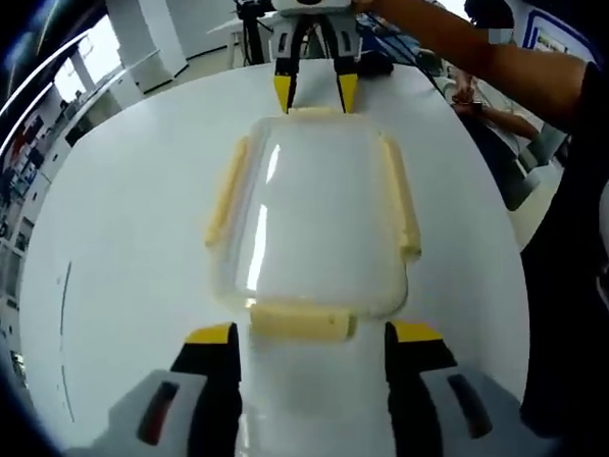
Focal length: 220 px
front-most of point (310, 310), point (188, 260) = point (310, 310)
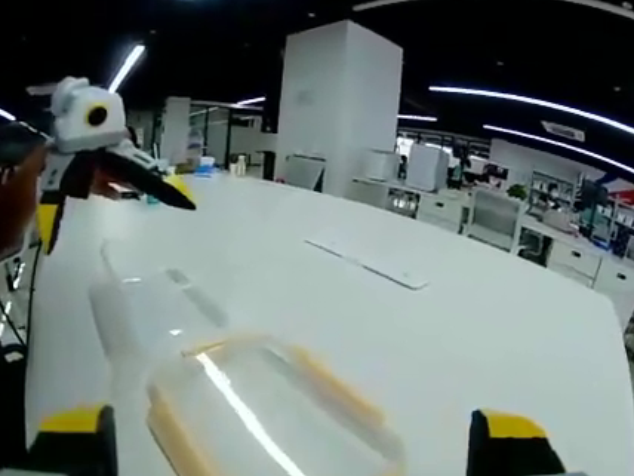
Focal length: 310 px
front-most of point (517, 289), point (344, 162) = point (517, 289)
